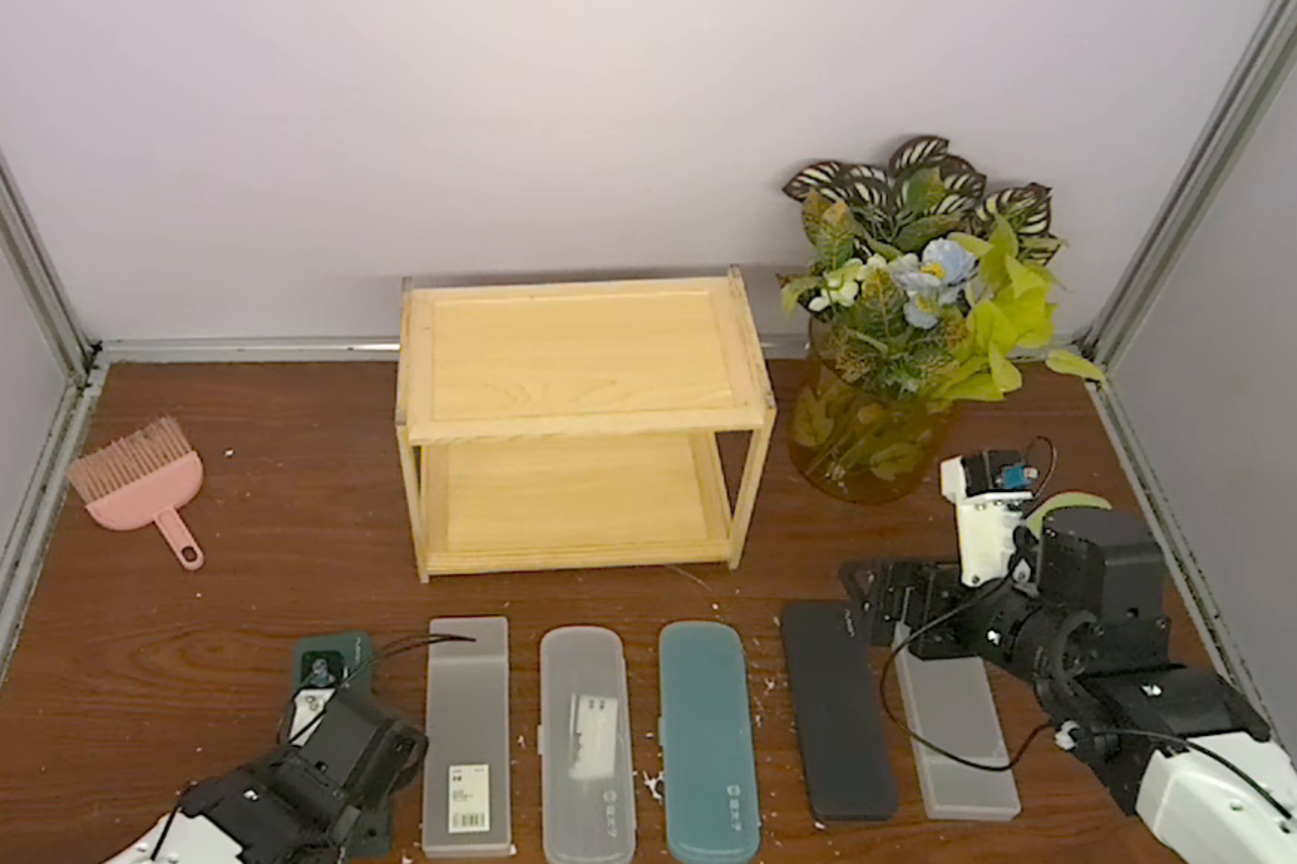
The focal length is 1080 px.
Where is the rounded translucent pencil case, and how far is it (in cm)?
(586, 747), 90.8 cm
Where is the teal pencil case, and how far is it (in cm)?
(702, 665), 97.4 cm
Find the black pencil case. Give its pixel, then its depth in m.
(841, 741), 0.924 m
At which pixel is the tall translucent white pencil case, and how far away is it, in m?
(955, 717), 0.925 m
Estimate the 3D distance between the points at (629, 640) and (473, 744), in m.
0.175
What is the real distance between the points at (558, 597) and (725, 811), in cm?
25.4
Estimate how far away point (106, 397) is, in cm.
120.9
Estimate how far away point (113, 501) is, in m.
1.100
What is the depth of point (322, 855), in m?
0.641
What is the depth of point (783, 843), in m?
0.875
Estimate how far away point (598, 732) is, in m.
0.923
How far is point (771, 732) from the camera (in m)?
0.938
